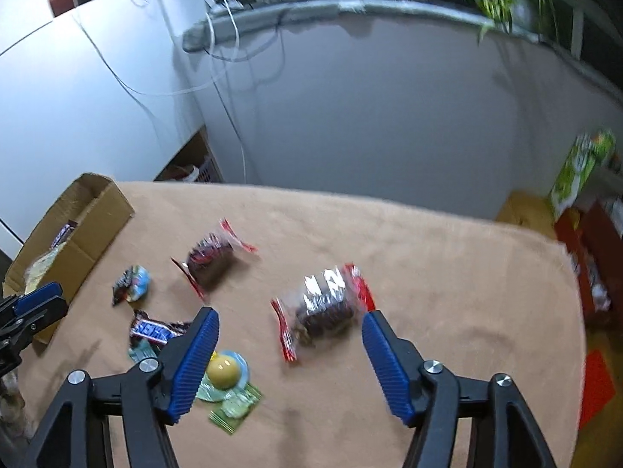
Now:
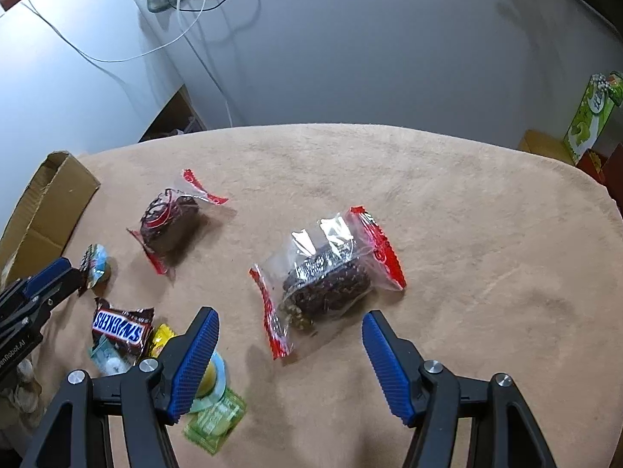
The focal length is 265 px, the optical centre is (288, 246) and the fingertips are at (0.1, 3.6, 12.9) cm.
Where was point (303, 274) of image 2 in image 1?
[311, 306]
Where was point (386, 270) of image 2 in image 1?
[365, 308]
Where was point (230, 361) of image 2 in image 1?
[251, 363]
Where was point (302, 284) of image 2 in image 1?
[310, 313]
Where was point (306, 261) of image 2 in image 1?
[313, 297]
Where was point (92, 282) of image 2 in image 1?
[134, 297]
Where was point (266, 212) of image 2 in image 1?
[284, 261]
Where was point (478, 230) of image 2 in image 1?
[437, 283]
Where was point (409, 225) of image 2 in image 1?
[384, 278]
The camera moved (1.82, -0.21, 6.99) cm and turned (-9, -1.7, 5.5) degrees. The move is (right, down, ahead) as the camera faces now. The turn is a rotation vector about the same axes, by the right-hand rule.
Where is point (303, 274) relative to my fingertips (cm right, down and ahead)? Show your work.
In image 1: (311, 306)
Lens distortion: small
With the camera's turn undone = (311, 306) rotated by (9, 1.7, -5.5) degrees = (322, 261)
Shift in x = 322 - 303 = 19 px
Pixels from centre = 322 - 288 = 34 px
Depth = (focal length * move right - pixels from centre * move ahead) / shift = (265 * 1.82 - 34 * 6.99) / 19 = (482.3 - 237.66) / 19 = 244.64 / 19 = 12.9 cm
Right of the camera = (x - centre x) * depth / focal length = (303 - 288) * 12.9 / 265 = 0.7 cm
Down from the camera = (y - centre y) * depth / focal length = (274 - 246) * 12.9 / 265 = 1.4 cm
Offset = (right, down, depth) - fingertips = (0.7, 1.4, 12.9) - (0.1, 3.6, 12.9) = (0.6, -2.2, 0.0) cm
Between the fingers? no
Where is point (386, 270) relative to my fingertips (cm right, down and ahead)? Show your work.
In image 1: (365, 308)
Lens distortion: too large to triangulate
Depth ~ 13.2 cm
Right of the camera ~ 5.1 cm
Down from the camera ~ 1.3 cm
Offset = (right, down, depth) - fingertips = (5.1, 1.3, 13.2) - (0.1, 3.6, 12.9) = (5.0, -2.3, 0.3) cm
Between the fingers? no
